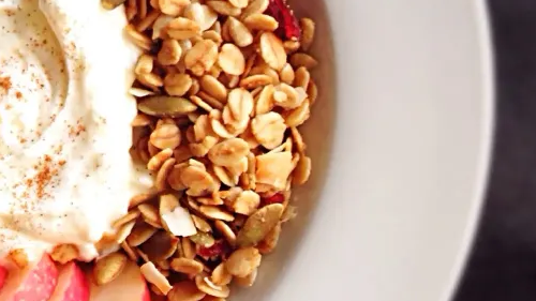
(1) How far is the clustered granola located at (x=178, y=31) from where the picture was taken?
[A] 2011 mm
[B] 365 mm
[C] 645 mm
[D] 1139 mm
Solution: [B] 365 mm
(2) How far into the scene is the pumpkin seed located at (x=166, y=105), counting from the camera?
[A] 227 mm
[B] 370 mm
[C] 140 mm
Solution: [B] 370 mm
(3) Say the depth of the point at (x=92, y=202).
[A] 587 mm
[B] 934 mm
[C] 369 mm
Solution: [C] 369 mm
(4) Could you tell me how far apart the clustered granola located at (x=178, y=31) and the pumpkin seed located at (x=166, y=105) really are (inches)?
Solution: 0.7 in
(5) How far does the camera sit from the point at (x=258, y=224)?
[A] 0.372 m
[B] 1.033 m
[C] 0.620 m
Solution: [A] 0.372 m
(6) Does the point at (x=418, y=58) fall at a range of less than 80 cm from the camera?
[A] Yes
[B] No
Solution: [A] Yes
